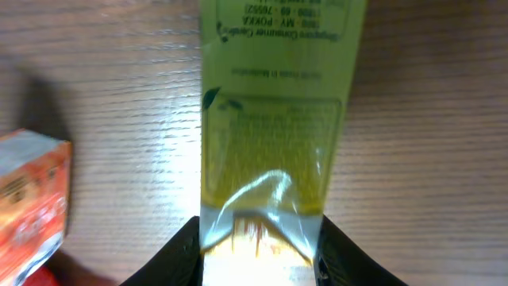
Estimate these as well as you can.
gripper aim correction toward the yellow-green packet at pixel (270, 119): right 0 cm, up 5 cm
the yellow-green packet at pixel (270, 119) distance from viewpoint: 6 cm
